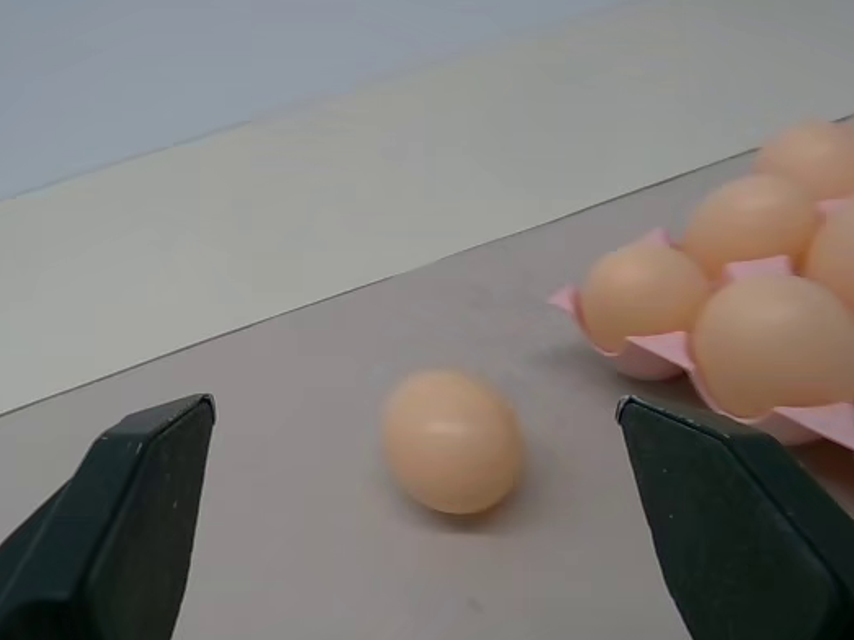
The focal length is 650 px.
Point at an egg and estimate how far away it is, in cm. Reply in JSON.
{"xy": [449, 443], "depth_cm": 17.6}
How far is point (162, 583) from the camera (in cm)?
7.8
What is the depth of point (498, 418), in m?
0.181
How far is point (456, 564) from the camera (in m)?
0.179
